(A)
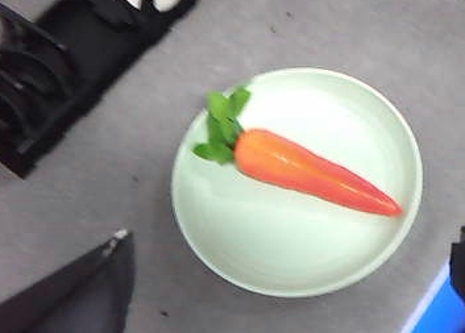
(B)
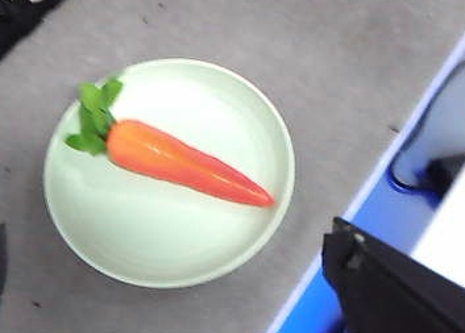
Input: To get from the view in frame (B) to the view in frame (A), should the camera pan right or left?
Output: Left.
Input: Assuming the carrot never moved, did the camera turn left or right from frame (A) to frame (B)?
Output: Right.
